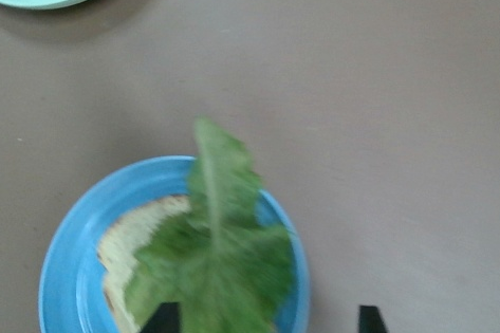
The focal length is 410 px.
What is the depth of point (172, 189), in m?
0.311
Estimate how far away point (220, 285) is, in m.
0.279
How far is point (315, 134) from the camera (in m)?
0.333
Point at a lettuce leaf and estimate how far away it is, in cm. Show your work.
Pixel: (209, 261)
Edges: (160, 225), (292, 286)
Size in pixels = sqrt((292 - 160)^2 + (286 - 225)^2) = 145 px
Physical size: about 10.7 cm
Depth = focal length * physical size / size in pixels = 410 * 10.7 / 145 = 30.3 cm
